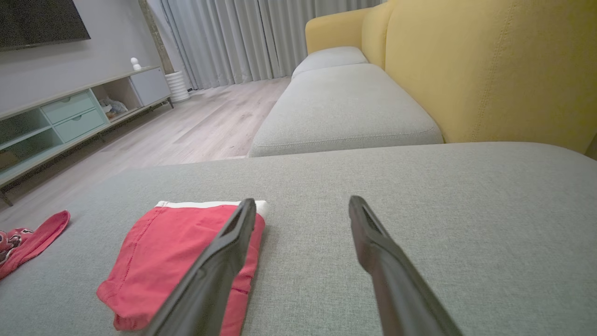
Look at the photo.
Q1. Tell me the distance from the viewpoint to point (x=197, y=189). Reply in plain English.
A1. Approximately 432 millimetres.

Q2. In terms of distance from the camera, by what margin does point (x=130, y=45) exceed point (x=163, y=189)? Reply in plain English.
A2. It's 2210 millimetres deeper.

Q3. What's the range from the camera to point (x=63, y=216)? Reply in plain English.
A3. It's about 416 millimetres away.

Q4. Can you tell if point (x=343, y=289) is closer to the camera than point (x=437, y=41)? Yes or no?
A4. Yes.

Q5. Need depth of point (x=489, y=51) from the camera. Reply in plain English.
A5. It's roughly 461 millimetres from the lens.

Q6. For the log: distance between point (x=63, y=216) and point (x=437, y=41)? Reply in plain English.
A6. I'd say 1022 millimetres.

